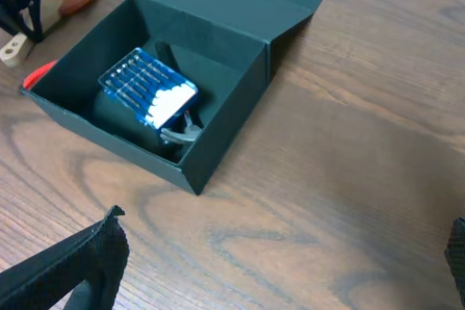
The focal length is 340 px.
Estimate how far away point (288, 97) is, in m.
0.458
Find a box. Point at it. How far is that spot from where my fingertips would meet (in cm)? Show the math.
Where the fingertips would meet: pixel (283, 247), depth ≈ 9.5 cm
Box: pixel (218, 15), depth ≈ 43.4 cm
Ahead = object depth - fingertip depth = 43.4 - 9.5 = 33.9 cm
Right of the fingertips ≈ -8.3 cm
Down from the fingertips ≈ -17.4 cm
Total distance = sqrt(ahead^2 + right^2 + down^2) = sqrt(33.9^2 + (-8.3)^2 + (-17.4)^2) = 39.0 cm
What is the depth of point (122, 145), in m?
0.350
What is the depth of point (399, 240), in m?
0.366
